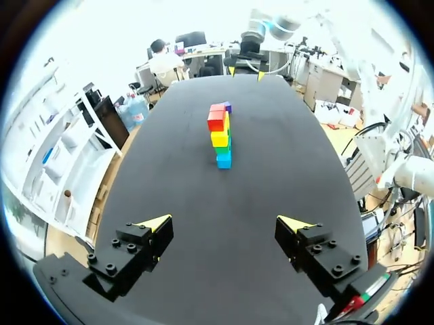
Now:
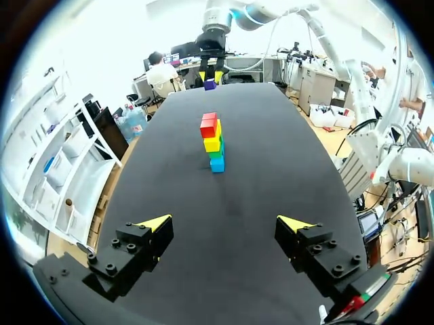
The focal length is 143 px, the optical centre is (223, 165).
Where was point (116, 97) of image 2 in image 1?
[118, 85]
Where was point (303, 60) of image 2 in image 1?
[311, 55]
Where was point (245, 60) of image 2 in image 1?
hidden
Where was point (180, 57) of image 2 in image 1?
[185, 46]
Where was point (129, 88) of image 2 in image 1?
[132, 77]
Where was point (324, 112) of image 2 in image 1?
[329, 108]
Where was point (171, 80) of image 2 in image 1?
[175, 69]
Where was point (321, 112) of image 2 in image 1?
[326, 109]
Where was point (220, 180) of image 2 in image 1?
[226, 177]
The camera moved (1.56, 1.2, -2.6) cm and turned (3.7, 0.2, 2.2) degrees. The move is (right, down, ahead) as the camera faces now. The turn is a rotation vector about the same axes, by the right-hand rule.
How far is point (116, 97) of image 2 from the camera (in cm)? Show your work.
Same point in image 1: (118, 85)
Lens distortion: too large to triangulate
Depth ≈ 181.6 cm
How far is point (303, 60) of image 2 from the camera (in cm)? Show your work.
Same point in image 1: (311, 55)
Lens distortion: too large to triangulate
Depth ≈ 148.8 cm
